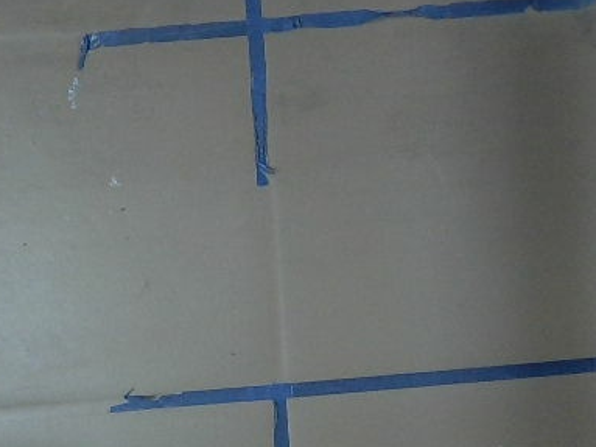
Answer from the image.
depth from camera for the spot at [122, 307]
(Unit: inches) 18.4 in
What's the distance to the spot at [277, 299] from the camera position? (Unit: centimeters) 47.7 cm
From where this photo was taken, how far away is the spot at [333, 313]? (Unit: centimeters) 48.2 cm
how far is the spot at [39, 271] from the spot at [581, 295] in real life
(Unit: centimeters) 36.0 cm
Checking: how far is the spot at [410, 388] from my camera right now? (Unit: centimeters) 49.2 cm
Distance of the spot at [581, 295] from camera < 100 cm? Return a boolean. true
